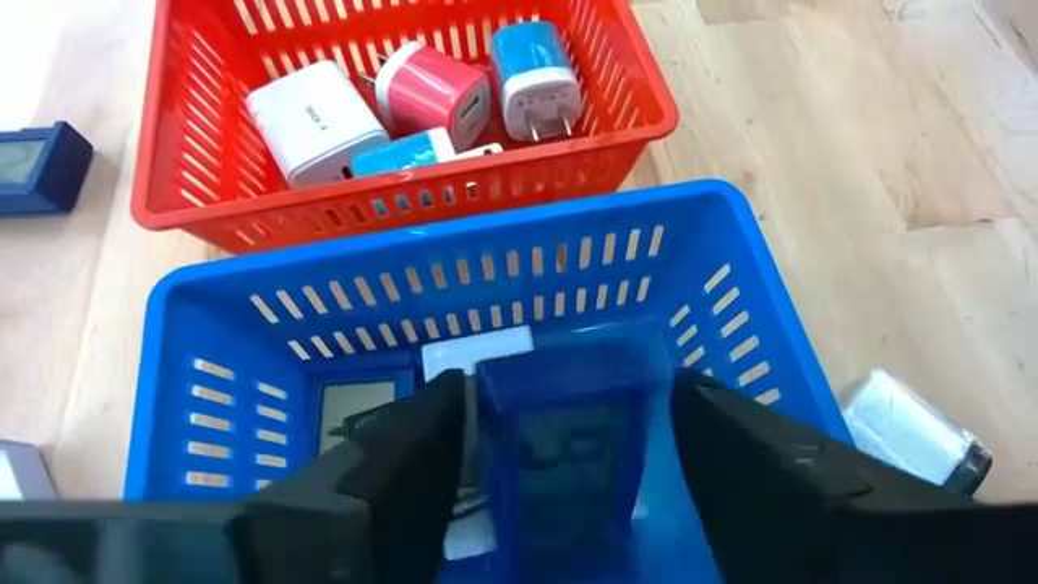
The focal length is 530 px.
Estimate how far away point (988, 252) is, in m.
0.195
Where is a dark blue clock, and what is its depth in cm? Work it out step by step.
Position in the image: (44, 153)
Edge pixels: (46, 128), (46, 213)
Size in pixels = 213 - 128 = 85 px
Physical size ≈ 3.4 cm
Distance from the camera = focal length × physical size / size in pixels = 530 × 3.4 / 85 = 21.2 cm
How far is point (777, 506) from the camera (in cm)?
7.0
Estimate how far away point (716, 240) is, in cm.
14.5
